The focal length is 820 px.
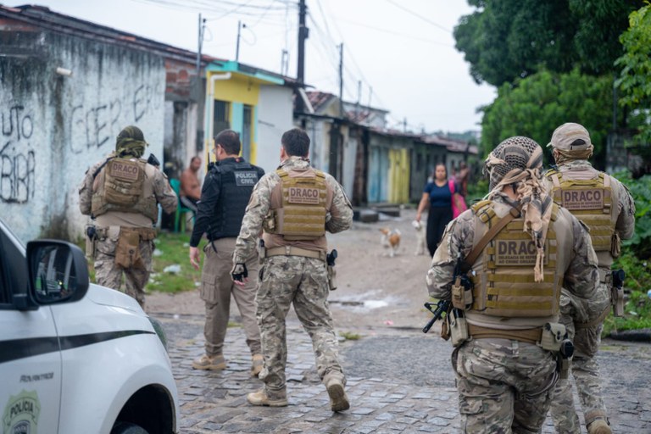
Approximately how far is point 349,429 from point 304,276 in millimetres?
1151

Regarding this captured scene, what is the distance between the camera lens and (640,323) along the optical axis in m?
9.10

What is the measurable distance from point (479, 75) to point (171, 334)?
19.8m

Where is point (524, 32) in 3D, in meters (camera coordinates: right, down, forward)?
(4.75, -4.40, 19.61)

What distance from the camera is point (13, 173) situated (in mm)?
12906

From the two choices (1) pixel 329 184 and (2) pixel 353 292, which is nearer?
(1) pixel 329 184

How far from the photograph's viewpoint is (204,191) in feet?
23.2

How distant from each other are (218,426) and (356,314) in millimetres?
5921

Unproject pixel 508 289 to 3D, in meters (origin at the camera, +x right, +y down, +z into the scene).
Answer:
(0.84, 0.33, 3.77)

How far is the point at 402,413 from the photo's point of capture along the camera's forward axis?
612 centimetres

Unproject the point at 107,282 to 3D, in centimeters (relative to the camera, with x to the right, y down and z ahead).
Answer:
(-191, 57, 718)

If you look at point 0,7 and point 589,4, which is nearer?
point 0,7

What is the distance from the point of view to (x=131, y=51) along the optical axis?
15.7 m

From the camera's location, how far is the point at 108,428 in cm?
308

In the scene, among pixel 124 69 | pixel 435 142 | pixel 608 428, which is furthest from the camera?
pixel 435 142

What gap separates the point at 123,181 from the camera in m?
7.16

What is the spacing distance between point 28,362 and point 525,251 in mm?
2200

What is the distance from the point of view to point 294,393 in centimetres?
668

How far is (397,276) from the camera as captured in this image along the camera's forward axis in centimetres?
1448

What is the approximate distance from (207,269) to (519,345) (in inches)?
155

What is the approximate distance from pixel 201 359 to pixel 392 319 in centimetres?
417

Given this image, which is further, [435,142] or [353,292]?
[435,142]

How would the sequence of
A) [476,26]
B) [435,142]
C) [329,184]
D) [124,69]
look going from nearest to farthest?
1. [329,184]
2. [124,69]
3. [476,26]
4. [435,142]
